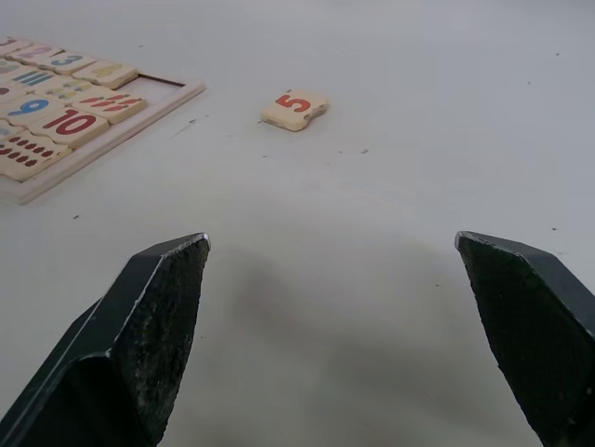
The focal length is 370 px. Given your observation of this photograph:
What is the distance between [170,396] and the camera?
2.85 inches

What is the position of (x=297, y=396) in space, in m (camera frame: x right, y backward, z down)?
(0.000, -0.097, 0.046)

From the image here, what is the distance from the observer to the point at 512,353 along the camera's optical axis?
0.246 feet

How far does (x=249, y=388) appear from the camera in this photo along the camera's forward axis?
9.7cm

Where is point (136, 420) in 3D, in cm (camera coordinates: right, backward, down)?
(-2.7, -6.0, 3.3)

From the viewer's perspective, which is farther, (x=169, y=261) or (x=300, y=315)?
(x=300, y=315)

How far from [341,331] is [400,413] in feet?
0.09

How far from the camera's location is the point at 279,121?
0.20m

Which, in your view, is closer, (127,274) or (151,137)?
(127,274)

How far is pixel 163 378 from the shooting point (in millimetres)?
69

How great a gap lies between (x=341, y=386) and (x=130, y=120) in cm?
17.9

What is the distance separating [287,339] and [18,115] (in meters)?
0.20

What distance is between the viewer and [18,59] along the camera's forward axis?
26.1 centimetres

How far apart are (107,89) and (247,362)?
203 mm

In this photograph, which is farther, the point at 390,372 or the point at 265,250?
the point at 265,250

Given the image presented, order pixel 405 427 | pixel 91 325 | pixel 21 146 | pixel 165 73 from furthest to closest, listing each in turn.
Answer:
pixel 165 73
pixel 21 146
pixel 405 427
pixel 91 325

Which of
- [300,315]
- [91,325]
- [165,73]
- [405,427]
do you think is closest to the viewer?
[91,325]

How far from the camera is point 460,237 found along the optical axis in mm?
97

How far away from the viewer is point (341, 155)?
7.11 inches

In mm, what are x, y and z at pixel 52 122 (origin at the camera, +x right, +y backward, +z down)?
(-134, -196, -54)

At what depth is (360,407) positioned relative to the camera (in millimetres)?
94

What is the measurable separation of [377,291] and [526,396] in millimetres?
53

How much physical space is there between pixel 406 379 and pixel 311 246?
0.06m
